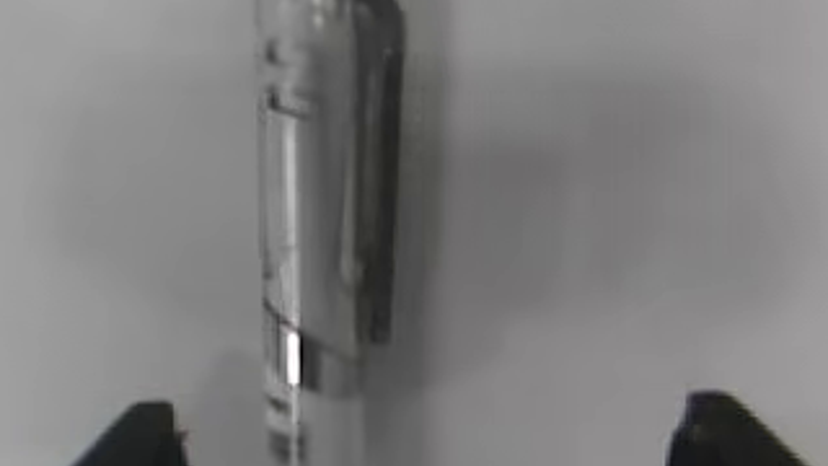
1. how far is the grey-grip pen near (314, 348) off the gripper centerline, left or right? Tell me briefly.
0.012 m left, roughly.
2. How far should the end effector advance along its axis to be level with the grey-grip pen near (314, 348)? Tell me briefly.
Approx. 0.023 m.
